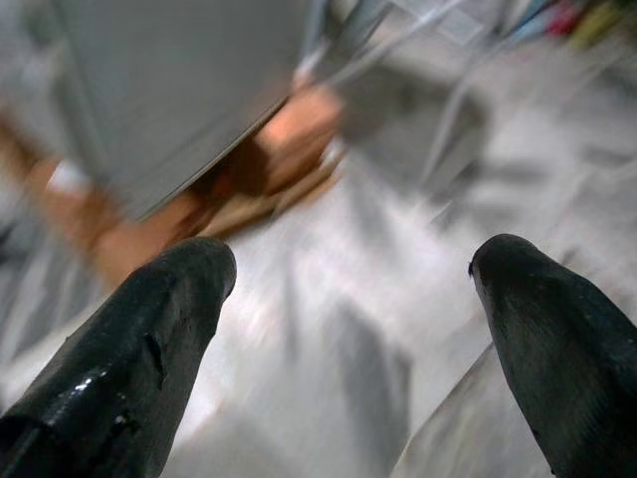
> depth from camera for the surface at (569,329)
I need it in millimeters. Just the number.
66
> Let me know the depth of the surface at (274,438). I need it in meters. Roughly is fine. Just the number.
0.70
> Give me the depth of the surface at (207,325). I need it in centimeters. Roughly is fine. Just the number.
9
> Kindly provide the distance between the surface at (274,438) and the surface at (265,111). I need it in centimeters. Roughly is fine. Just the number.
64
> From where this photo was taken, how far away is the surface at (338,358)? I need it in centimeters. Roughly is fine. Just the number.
80
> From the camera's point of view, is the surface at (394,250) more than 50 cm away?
yes
